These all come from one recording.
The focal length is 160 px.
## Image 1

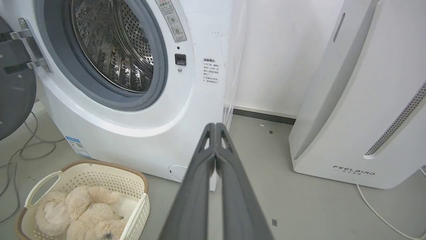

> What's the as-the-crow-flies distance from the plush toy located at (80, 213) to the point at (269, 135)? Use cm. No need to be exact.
approximately 81 cm
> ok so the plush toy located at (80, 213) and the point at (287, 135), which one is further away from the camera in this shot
the point at (287, 135)
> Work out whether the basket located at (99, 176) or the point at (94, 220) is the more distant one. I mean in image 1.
the basket located at (99, 176)
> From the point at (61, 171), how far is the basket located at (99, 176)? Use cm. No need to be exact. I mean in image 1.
approximately 11 cm
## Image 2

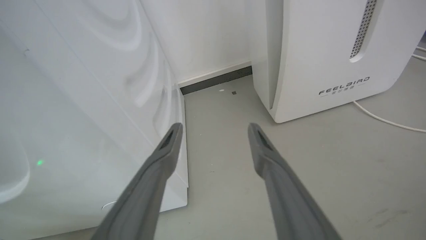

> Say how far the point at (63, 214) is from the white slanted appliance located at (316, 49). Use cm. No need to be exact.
approximately 65 cm
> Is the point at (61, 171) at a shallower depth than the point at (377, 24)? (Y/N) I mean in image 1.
N
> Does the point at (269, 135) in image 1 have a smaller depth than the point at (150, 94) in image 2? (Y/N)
N
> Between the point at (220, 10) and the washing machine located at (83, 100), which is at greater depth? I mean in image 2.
the point at (220, 10)
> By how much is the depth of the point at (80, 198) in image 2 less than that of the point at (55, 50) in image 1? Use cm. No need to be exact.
11 cm
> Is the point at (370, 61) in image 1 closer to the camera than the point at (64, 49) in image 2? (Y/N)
N
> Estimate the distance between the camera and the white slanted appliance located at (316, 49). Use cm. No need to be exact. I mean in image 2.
approximately 34 cm
